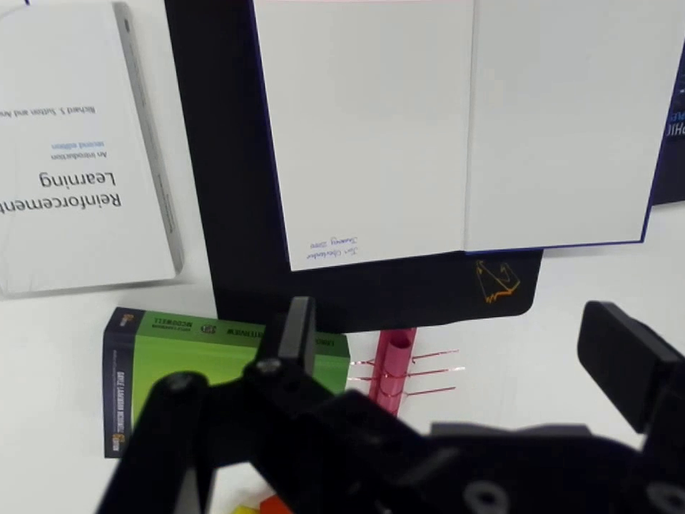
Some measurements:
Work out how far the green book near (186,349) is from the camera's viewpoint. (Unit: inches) 20.2 in
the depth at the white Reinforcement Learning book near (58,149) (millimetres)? 409 mm
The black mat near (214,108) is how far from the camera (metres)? 0.442 m
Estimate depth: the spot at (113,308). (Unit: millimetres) 523 mm
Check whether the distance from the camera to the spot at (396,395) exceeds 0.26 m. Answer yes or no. yes
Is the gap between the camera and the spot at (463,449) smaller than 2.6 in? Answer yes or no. no
